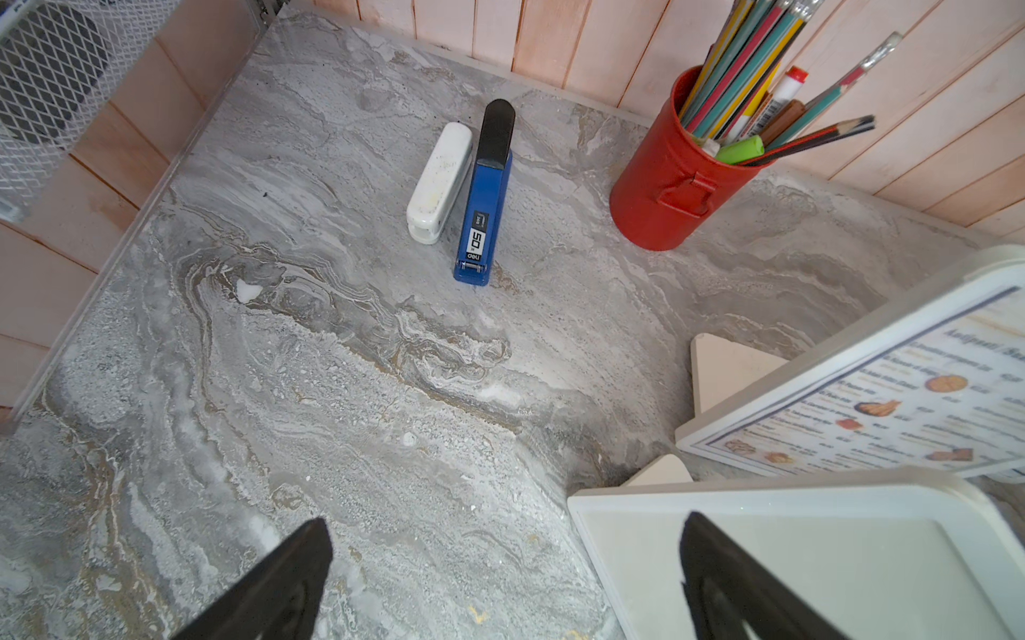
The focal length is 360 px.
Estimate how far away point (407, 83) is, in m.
0.380
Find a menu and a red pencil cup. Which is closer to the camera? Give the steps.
Menu: pixel (927, 405), depth ≈ 20.1 cm
Red pencil cup: pixel (674, 185), depth ≈ 28.6 cm
Comparison: 20.1 < 28.6
Closer: menu
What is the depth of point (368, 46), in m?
0.387
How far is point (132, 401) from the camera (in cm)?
26.6
